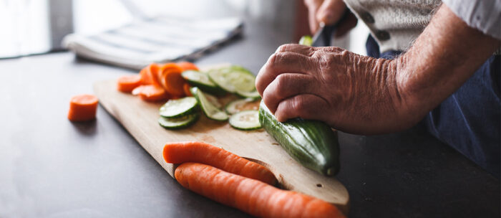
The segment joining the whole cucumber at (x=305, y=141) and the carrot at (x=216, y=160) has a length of 8.6 cm.
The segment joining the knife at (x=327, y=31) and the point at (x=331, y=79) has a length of 23.4 cm.
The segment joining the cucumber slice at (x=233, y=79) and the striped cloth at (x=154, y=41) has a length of 24.7 cm.
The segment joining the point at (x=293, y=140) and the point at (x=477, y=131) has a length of 18.2 cm.
